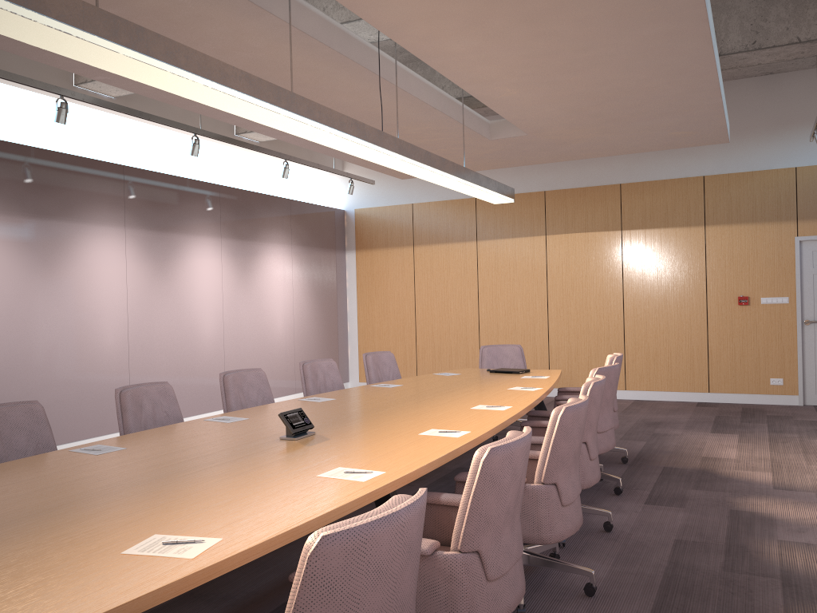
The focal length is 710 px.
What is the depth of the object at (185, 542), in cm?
208.3
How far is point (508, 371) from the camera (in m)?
6.78
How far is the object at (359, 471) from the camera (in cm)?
289.2
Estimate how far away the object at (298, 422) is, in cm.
373.9
